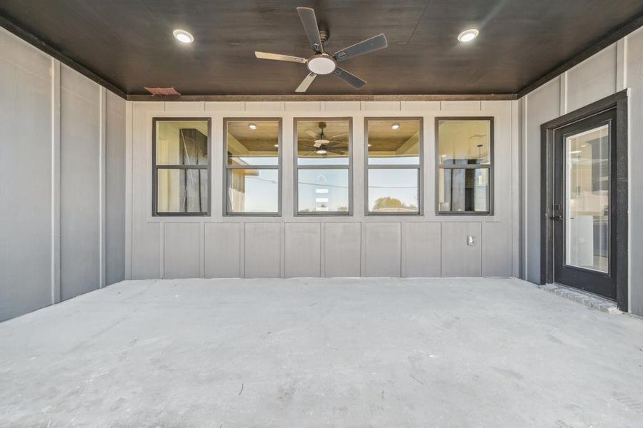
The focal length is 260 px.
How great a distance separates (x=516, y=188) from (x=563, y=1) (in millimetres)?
2621

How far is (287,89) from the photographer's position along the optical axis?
415 centimetres

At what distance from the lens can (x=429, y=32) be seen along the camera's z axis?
2830mm

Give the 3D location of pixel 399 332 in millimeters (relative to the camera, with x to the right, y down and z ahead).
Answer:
(725, 1095, 2414)

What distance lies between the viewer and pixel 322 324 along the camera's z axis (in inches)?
102

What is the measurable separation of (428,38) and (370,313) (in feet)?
10.3

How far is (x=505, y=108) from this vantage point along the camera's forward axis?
434 centimetres

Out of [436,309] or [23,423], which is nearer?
[23,423]

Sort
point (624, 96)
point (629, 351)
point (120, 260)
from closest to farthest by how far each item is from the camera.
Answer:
point (629, 351) → point (624, 96) → point (120, 260)

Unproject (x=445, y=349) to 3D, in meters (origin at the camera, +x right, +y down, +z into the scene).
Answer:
(1.00, 1.09, 2.11)

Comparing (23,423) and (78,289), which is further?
(78,289)

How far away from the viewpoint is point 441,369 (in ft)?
6.02

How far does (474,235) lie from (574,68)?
253 centimetres

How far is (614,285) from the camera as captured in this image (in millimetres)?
3012

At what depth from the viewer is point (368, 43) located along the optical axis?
254cm

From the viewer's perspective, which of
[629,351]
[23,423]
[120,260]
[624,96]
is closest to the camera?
[23,423]

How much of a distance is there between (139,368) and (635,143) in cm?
504

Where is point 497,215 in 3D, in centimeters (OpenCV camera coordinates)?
(293, 3, 434)

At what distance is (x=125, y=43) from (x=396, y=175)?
4042mm

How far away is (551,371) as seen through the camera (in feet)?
5.92

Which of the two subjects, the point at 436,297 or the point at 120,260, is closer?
the point at 436,297

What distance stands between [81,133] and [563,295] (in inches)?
264

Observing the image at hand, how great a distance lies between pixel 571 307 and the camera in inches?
118
